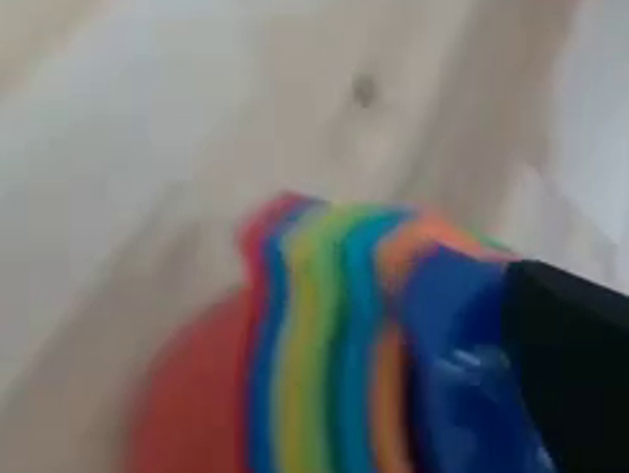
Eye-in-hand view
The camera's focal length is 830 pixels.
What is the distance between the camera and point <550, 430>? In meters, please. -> About 0.105 metres.
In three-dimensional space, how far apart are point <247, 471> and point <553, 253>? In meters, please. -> The distance is about 0.175 metres.
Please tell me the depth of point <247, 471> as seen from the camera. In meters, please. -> Roughly 0.125 metres from the viewpoint.
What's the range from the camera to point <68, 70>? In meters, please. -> Roughly 0.193 metres.
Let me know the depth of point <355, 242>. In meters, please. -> About 0.133 metres.
